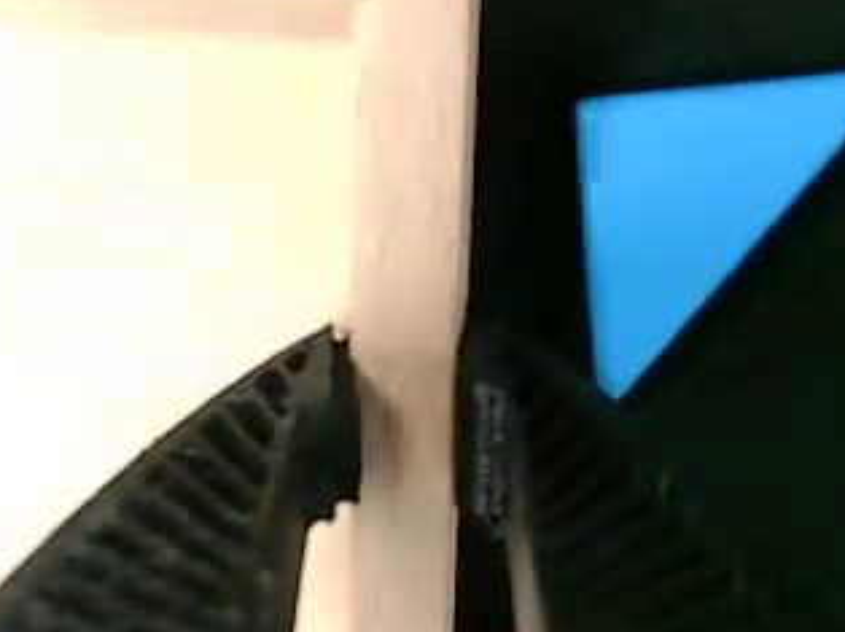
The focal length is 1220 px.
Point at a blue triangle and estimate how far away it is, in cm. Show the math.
Pixel: (690, 170)
Edges: (599, 99), (757, 238)
Apparent size = √((757 - 599)² + (238 - 99)²) = 210 px
Real size ≈ 2.4 cm
Depth = focal length × real size / apparent size = 1220 × 2.4 / 210 = 13.9 cm
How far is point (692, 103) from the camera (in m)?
0.134
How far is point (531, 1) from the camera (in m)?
0.139
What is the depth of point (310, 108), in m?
0.130
